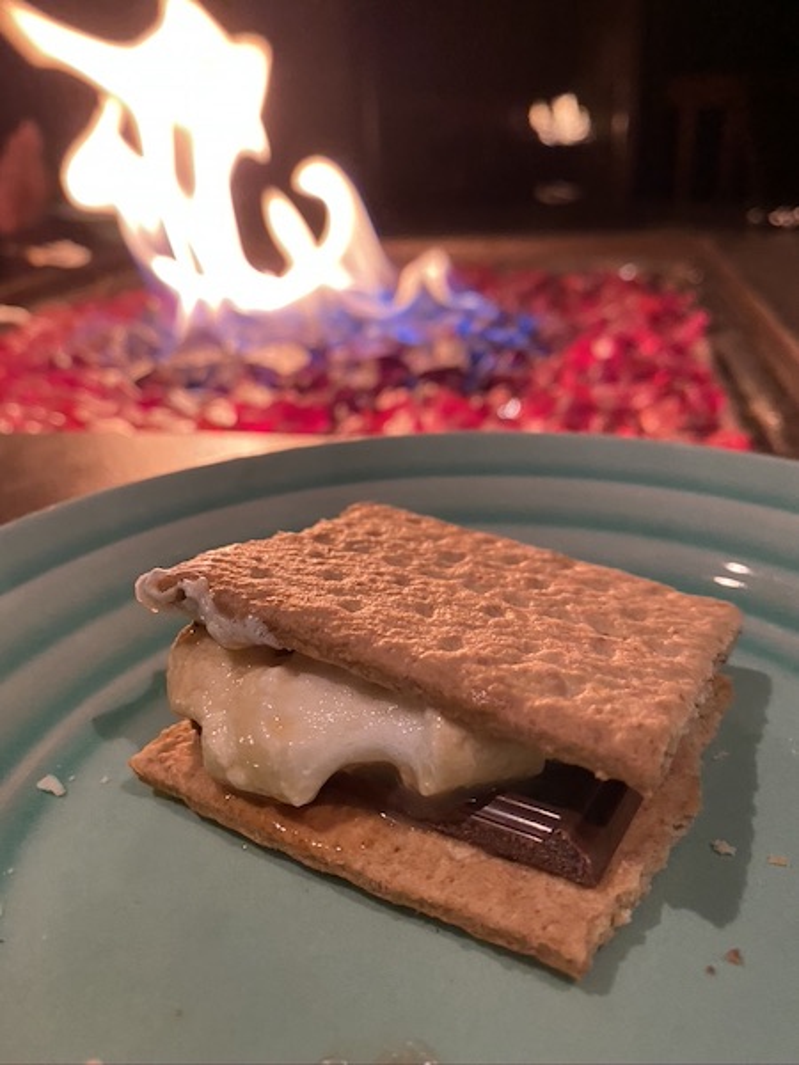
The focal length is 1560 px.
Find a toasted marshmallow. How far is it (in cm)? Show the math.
Pixel: (320, 726)
Opposite edges: (171, 691), (540, 769)
Apparent span = sqrt((540 - 171)**2 + (769 - 691)**2) = 377 px
Real span ~ 4.3 cm
Distance = focal length * real span / apparent span = 1560 * 4.3 / 377 = 17.8 cm
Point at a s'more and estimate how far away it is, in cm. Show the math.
Pixel: (446, 721)
Opposite edges: (137, 593), (696, 780)
Apparent span = sqrt((696 - 137)**2 + (780 - 593)**2) = 589 px
Real span ~ 6.6 cm
Distance = focal length * real span / apparent span = 1560 * 6.6 / 589 = 17.5 cm
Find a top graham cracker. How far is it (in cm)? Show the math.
Pixel: (473, 631)
Opposite edges: (142, 577), (707, 684)
Apparent span = sqrt((707 - 142)**2 + (684 - 577)**2) = 575 px
Real span ~ 6.6 cm
Distance = focal length * real span / apparent span = 1560 * 6.6 / 575 = 17.9 cm
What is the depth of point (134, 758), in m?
0.184
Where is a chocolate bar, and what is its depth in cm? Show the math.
Pixel: (528, 819)
Opposite edges: (350, 783), (624, 829)
Apparent span = sqrt((624 - 350)**2 + (829 - 783)**2) = 278 px
Real span ~ 3.0 cm
Distance = focal length * real span / apparent span = 1560 * 3.0 / 278 = 16.8 cm
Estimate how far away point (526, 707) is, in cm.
16.4
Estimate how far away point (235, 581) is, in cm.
18.2
